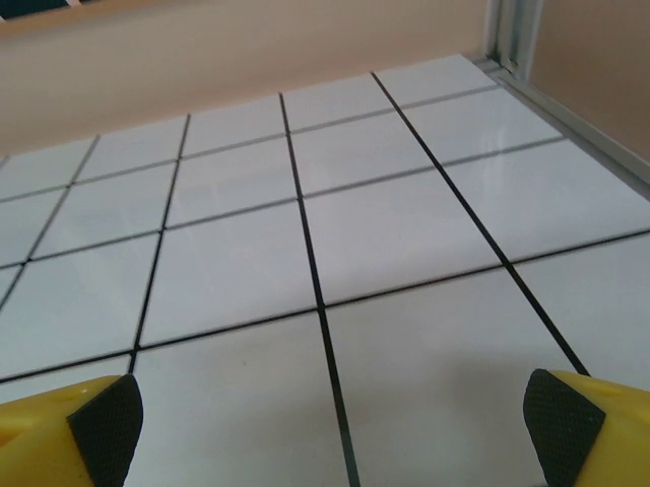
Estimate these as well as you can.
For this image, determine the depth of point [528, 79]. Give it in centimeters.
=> Approximately 44.1cm.
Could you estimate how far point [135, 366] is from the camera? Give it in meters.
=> Depth: 0.202m.
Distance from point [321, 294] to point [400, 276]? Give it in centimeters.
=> About 4.4cm, straight-line.
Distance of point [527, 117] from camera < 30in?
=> Yes.
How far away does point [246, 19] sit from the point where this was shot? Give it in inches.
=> I'd say 16.1in.
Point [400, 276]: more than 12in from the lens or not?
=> No.
